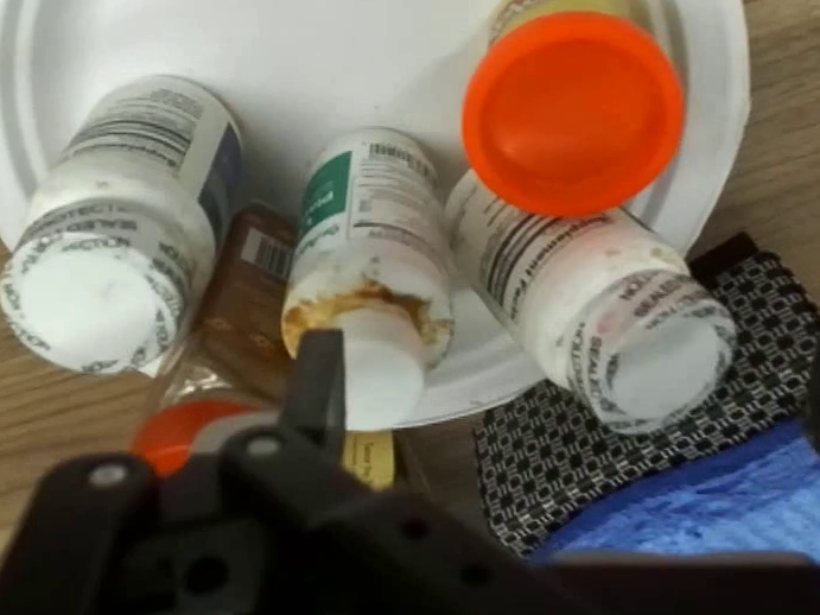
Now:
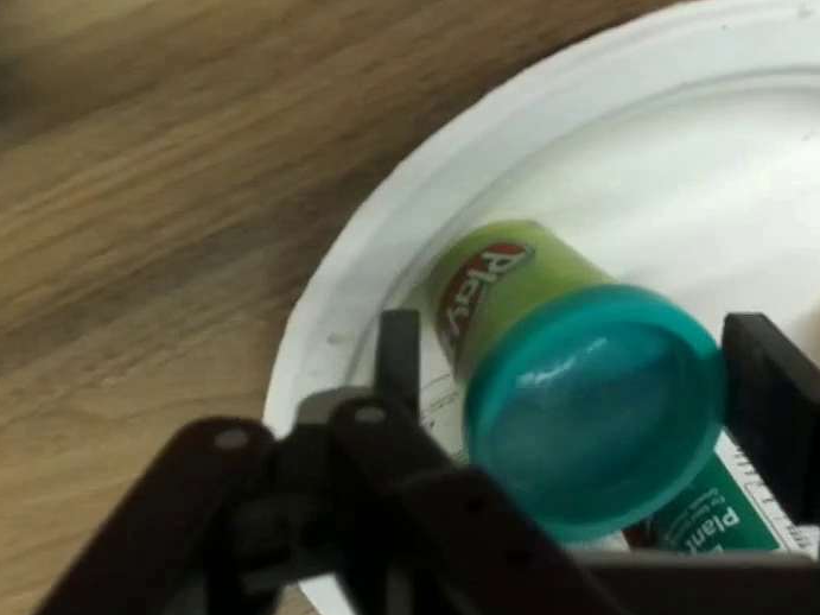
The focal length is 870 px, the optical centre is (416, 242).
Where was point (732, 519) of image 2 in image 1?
[328, 199]
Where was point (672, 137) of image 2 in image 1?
out of view
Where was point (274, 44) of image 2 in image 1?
out of view
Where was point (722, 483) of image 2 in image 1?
[343, 181]
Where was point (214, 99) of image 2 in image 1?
out of view
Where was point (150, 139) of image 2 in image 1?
out of view
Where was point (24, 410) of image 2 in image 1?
out of view
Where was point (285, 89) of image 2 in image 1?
out of view
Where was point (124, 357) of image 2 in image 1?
out of view
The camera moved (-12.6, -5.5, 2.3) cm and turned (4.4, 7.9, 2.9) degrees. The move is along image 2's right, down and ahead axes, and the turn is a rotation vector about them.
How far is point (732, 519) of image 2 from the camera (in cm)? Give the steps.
Same point in image 1: (328, 199)
Lens distortion: small
Without the rotation = (328, 199) rotated by (-4.4, -7.9, -2.9) degrees = (204, 273)
Disparity in x = 204 - 732 = -528 px
Pixels from centre = 204 - 416 = -212 px
Depth = (focal length * move right - pixels from centre * move ahead) / disparity = (870 * (-12.6) - (-212) * 2.3) / (-528) = (-10962 - (-487.6)) / (-528) = -10474.4 / (-528) = 19.8 cm
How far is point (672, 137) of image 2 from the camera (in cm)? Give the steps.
Same point in image 1: out of view, so can't triangulate
Estimated depth: about 19.2 cm
